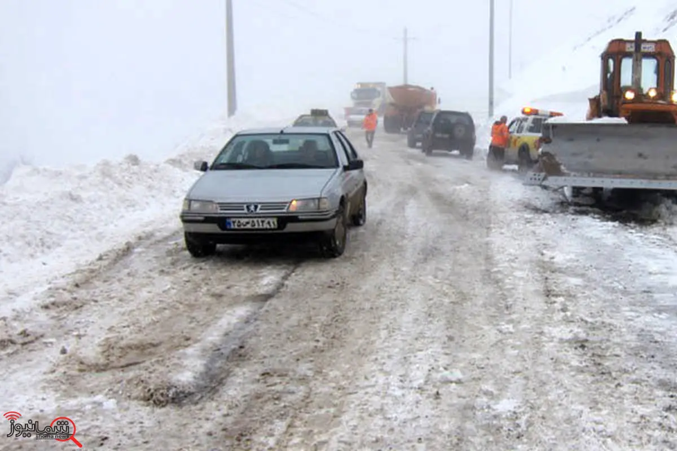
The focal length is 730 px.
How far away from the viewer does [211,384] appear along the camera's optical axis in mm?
4633

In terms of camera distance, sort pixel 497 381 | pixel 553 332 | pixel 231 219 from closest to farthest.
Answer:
pixel 497 381 → pixel 553 332 → pixel 231 219

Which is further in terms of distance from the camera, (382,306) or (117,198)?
(117,198)

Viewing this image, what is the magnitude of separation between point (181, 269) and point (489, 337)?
3.68 m

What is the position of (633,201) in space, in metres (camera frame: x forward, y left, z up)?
(12.51, -5.03, 0.41)

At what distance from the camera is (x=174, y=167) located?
55.6 ft

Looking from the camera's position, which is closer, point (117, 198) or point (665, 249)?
point (665, 249)

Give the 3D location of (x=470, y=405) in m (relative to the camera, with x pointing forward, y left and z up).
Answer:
(4.27, -0.77, -1.05)

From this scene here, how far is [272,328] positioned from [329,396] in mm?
1419

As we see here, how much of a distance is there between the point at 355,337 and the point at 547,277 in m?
2.65

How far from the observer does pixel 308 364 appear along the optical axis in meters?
4.95

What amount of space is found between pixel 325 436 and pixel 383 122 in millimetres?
38034

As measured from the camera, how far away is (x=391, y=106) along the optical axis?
133 feet

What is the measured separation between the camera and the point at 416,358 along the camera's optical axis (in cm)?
504

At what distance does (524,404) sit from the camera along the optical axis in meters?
4.27

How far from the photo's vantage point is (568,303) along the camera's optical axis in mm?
6324

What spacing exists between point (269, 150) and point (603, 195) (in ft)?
23.6

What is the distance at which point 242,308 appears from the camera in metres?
6.30

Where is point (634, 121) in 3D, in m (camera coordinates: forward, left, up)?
(12.77, -5.15, 1.81)

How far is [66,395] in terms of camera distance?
448 cm

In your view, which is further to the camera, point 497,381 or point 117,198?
point 117,198

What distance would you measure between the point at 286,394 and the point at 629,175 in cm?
864

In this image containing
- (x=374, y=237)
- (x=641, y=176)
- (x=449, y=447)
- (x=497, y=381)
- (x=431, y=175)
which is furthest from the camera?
(x=431, y=175)
